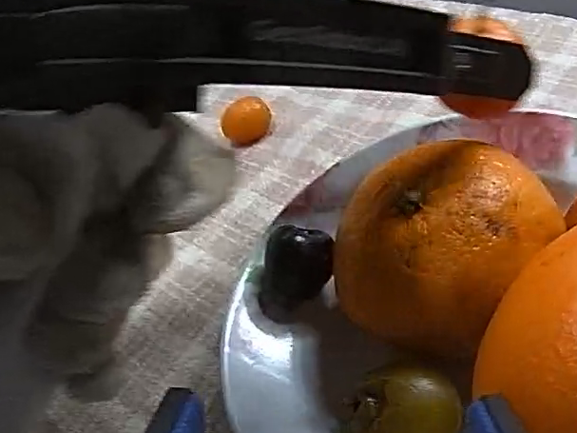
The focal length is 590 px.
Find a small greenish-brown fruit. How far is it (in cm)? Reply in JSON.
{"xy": [406, 416], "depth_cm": 15.7}
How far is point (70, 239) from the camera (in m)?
0.13
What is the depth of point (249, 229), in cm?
27.6
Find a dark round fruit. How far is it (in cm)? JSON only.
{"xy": [295, 264], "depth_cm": 19.6}
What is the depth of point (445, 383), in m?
0.16
